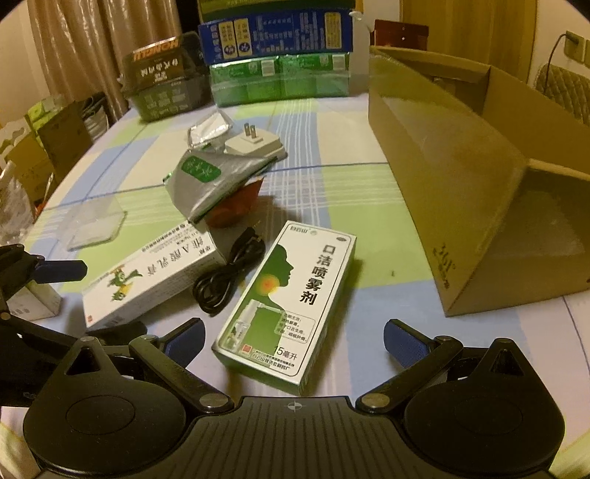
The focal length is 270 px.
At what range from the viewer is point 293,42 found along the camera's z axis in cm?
36.2

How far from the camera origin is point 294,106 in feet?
1.40

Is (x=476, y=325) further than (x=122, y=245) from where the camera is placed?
No

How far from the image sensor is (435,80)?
0.991ft

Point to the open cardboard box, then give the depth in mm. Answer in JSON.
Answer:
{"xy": [479, 177], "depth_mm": 113}

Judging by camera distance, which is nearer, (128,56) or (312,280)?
(312,280)

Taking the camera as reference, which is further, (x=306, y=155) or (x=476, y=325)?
(x=306, y=155)

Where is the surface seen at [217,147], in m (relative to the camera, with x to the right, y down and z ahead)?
(-0.096, -0.137, 0.323)

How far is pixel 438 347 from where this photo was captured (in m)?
0.08

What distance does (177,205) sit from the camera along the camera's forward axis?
0.21 meters

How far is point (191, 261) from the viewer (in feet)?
0.63

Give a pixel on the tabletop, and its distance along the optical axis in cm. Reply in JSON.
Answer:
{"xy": [369, 206], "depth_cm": 25.4}

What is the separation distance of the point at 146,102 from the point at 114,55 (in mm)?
919

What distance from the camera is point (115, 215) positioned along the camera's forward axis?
29.1 centimetres

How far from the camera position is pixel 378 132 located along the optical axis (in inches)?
12.21

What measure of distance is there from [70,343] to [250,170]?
176mm

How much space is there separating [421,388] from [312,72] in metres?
0.49

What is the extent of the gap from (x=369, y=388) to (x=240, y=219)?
0.18 meters

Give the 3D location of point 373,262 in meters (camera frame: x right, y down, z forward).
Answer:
(0.064, 0.006, 0.213)
